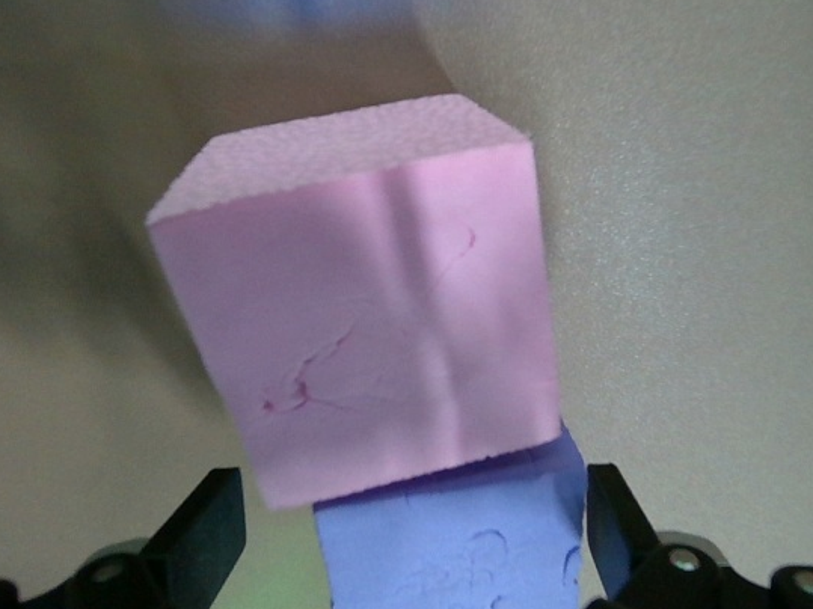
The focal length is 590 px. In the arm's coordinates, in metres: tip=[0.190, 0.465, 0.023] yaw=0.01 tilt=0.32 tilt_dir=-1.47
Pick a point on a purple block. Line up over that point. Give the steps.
Purple block: pixel (459, 553)
Where the gripper would land: (415, 472)
Offset right in the image ~ 0.011 m
Offset up in the image ~ 0.009 m, ignoring height (the point only appears below the landing spot because of the viewpoint)
Image right, in the arm's axes = (cos(yaw), sin(yaw)) = (cos(0.01), sin(0.01)) = (1.000, 0.010)
Image up, in the arm's axes = (-sin(yaw), cos(yaw)) = (-0.010, 1.000)
Move = offset right * image right + offset up * image up = 0.011 * (1.000, 0.010) + 0.009 * (-0.010, 1.000) = (0.011, 0.009) m
New position = tip + move = (0.190, 0.465) + (0.011, 0.009) = (0.201, 0.474) m
Length of the move = sqrt(0.011**2 + 0.009**2) = 0.014 m
Lined up to begin with (within 0.02 m)? 0.014 < 0.02, so yes
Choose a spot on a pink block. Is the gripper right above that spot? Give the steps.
Pink block: pixel (364, 318)
Where the gripper would land: (415, 472)
Offset right in the image ~ -0.005 m
Offset up in the image ~ 0.072 m
Image right, in the arm's axes = (cos(yaw), sin(yaw)) = (cos(0.01), sin(0.01)) = (1.000, 0.010)
Image up, in the arm's axes = (-sin(yaw), cos(yaw)) = (-0.010, 1.000)
Move = offset right * image right + offset up * image up = -0.005 * (1.000, 0.010) + 0.072 * (-0.010, 1.000) = (-0.006, 0.072) m
New position = tip + move = (0.190, 0.465) + (-0.006, 0.072) = (0.184, 0.537) m
Length of the move = sqrt((-0.006)**2 + 0.072**2) = 0.072 m
Lined up (within 0.02 m)? 0.072 >= 0.02, so no
